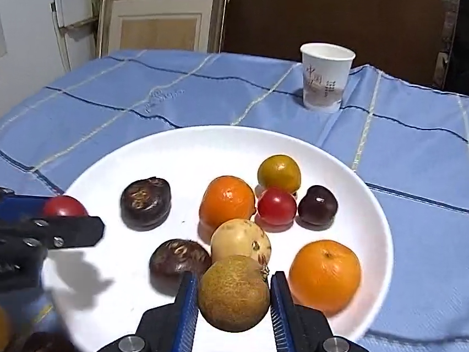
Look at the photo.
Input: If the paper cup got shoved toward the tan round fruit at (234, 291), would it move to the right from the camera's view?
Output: No
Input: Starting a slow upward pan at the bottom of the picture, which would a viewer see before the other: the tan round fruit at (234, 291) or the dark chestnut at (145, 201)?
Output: The tan round fruit
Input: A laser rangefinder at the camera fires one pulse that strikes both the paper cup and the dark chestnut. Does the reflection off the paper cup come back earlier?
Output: No
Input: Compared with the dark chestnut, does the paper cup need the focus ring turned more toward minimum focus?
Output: No
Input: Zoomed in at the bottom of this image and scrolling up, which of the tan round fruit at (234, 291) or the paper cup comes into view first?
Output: The tan round fruit
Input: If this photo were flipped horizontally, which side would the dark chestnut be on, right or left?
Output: Right
